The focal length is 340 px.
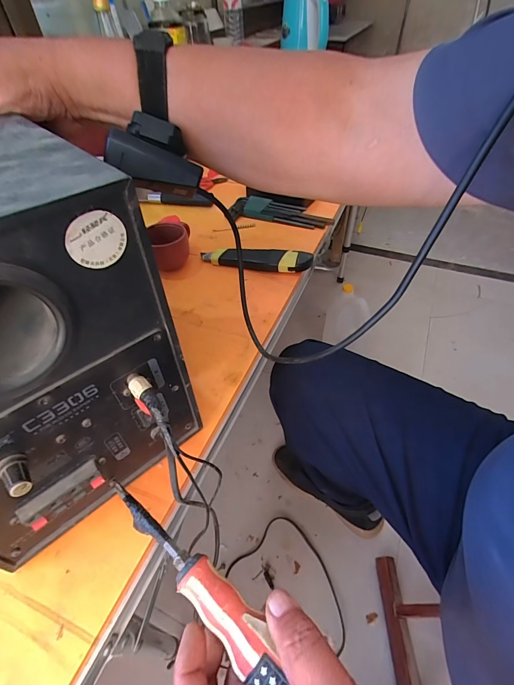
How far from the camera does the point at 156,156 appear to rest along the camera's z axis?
0.811 ft

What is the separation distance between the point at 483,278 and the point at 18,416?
1419 millimetres

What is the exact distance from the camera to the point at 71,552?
0.245 meters

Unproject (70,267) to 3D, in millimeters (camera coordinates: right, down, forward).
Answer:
(-86, -35, 155)

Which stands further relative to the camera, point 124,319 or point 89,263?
point 124,319

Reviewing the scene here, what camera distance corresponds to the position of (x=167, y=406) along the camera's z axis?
0.838 feet

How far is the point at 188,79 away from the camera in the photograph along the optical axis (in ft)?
0.777

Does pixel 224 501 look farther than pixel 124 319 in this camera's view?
Yes

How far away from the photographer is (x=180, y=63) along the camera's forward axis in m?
0.236

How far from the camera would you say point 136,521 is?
24.2 cm

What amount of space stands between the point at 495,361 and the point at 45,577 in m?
1.140

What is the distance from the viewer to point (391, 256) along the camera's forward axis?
1.332 meters

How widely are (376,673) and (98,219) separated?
2.620ft

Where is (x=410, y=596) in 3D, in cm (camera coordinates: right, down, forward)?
(28.1, 46.4, 61.3)

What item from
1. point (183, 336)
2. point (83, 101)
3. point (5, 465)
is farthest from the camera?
point (183, 336)

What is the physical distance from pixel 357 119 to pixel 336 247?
1096mm

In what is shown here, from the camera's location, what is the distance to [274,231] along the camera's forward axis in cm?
55.7

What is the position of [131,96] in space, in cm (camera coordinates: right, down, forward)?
(-9.2, -18.0, 24.6)

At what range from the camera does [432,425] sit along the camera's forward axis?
1.268 ft

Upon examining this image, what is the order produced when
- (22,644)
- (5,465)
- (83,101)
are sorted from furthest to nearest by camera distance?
(83,101), (22,644), (5,465)

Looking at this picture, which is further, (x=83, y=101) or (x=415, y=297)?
(x=415, y=297)

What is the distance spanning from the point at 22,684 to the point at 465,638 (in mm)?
320

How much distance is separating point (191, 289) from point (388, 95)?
0.309m
